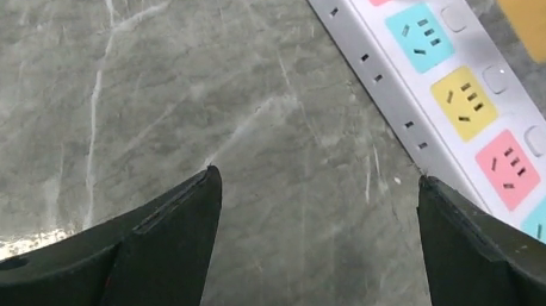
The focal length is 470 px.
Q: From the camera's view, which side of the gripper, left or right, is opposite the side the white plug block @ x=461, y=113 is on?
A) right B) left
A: B) left
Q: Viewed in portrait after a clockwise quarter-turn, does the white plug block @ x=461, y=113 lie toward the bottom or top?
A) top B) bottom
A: B) bottom
